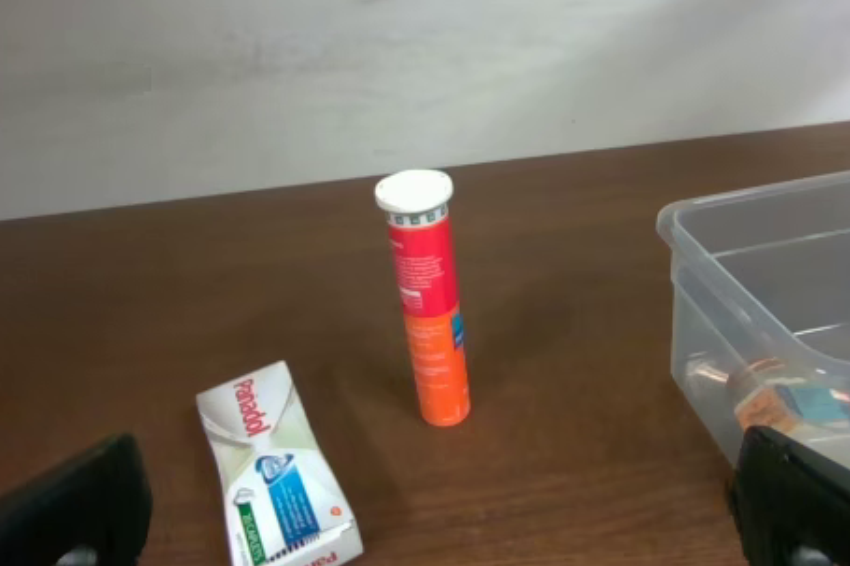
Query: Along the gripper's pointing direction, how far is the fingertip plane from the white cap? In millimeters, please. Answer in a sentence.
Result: In the gripper's forward direction, the gap from the tips to the white cap measures 180 millimetres.
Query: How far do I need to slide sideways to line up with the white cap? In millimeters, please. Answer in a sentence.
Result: The off-center distance of the white cap from the gripper centerline is 14 millimetres left.
